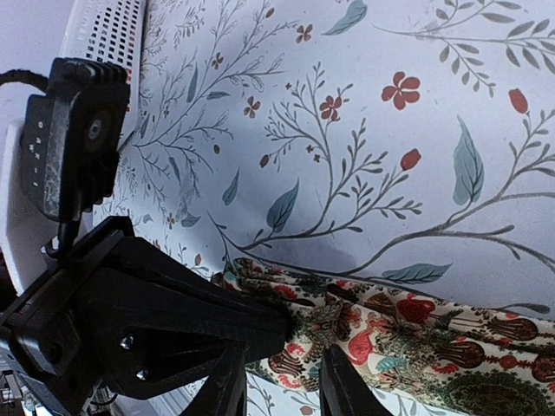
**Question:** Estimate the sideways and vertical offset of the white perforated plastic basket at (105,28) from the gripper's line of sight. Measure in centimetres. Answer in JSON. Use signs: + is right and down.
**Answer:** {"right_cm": -20.4, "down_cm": -16.4}

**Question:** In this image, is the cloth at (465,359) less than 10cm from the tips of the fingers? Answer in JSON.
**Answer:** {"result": true}

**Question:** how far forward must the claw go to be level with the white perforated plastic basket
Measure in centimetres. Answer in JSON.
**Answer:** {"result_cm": 26.4}

